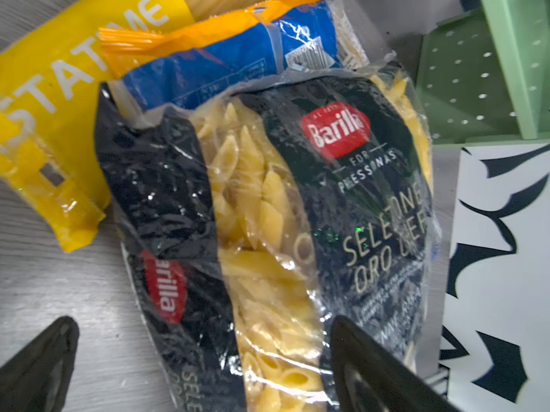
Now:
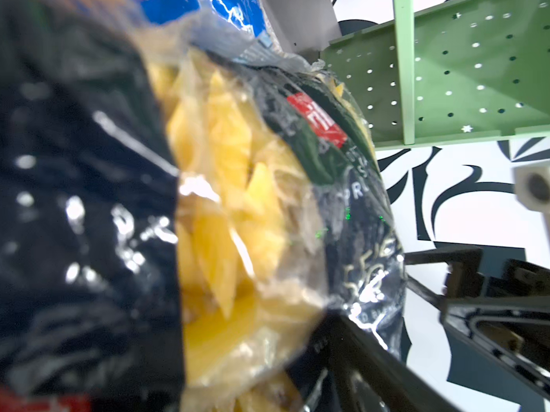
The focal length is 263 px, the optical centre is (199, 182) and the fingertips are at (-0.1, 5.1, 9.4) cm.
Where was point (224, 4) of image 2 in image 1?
[293, 25]
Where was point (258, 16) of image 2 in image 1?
[328, 25]
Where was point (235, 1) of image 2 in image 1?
[303, 21]
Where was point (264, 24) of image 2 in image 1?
[334, 31]
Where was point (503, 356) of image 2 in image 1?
out of view
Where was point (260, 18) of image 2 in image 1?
[330, 27]
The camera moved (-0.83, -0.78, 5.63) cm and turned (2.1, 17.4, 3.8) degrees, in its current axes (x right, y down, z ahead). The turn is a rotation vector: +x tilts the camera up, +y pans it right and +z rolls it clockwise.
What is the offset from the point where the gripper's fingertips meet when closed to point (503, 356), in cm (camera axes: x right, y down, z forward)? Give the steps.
Match in image 1: out of view, so can't triangulate
Estimated depth ≈ 15.2 cm
Right of the camera ≈ 17.6 cm
Down from the camera ≈ 9.5 cm
From the fingertips = (right, down, depth) - fingertips = (17.6, 9.5, 15.2) - (-0.1, 5.1, 9.4) = (17.7, 4.4, 5.8) cm
If I closed now, would that point be between the fingertips? no
